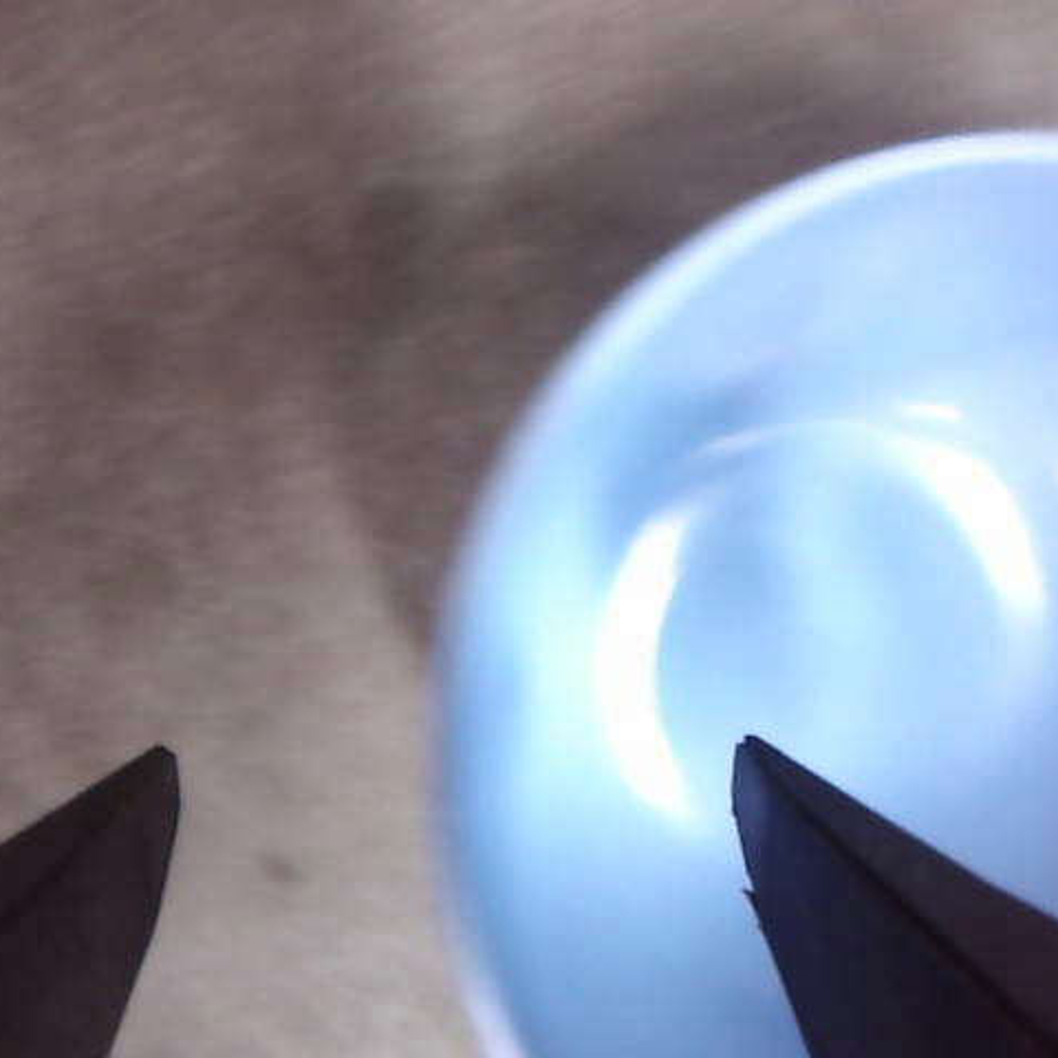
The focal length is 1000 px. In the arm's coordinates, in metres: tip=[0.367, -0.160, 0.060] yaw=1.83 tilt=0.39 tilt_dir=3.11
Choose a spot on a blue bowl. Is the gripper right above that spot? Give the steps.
Blue bowl: at (818, 501)
Spot straight below the gripper: (467, 770)
Error right in the image ~ 0.057 m
Error up in the image ~ 0.034 m
Image right, in the arm's axes = (cos(yaw), sin(yaw)) = (cos(1.83), sin(1.83)) = (-0.256, 0.967)
Image up, in the arm's axes = (-sin(yaw), cos(yaw)) = (-0.967, -0.256)
Move = error right * image right + error up * image up = 0.057 * (-0.256, 0.967) + 0.034 * (-0.967, -0.256) = (-0.047, 0.046) m
Goal = tip + move = (0.367, -0.160) + (-0.047, 0.046) = (0.320, -0.114) m
Length of the move = sqrt((-0.047)**2 + 0.046**2) = 0.066 m
Lined up (within 0.02 m)? 0.066 >= 0.02, so no
